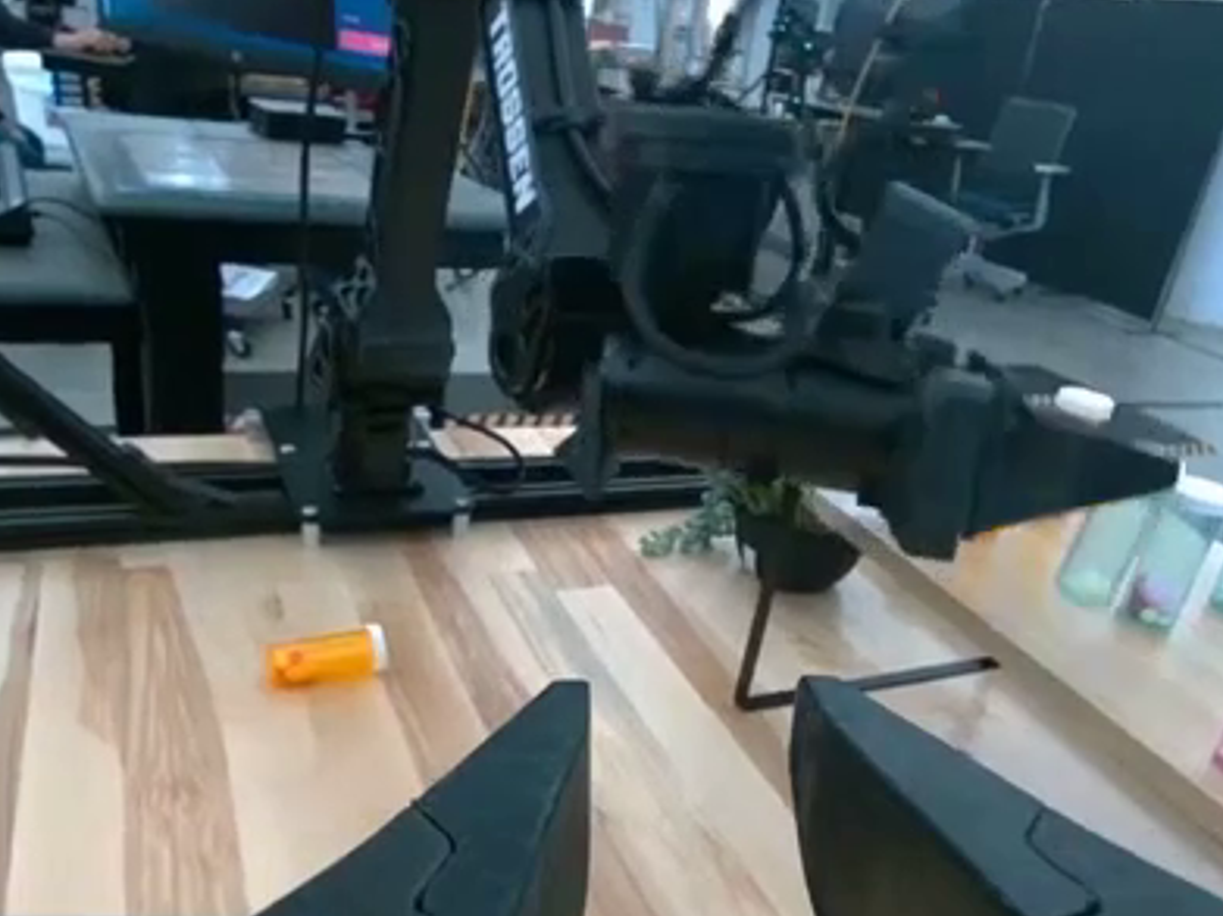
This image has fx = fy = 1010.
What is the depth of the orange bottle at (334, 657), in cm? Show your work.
Physical span ≈ 6.4 cm
Opposite edges: (271, 672), (387, 646)
Span in the image = √((387 - 271)² + (672 - 646)²) = 119 px
Depth = focal length × physical span / span in the image = 1010 × 6.4 / 119 = 54.3 cm
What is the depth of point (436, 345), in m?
0.67
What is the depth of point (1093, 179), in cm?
532.5
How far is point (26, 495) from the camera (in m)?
0.68
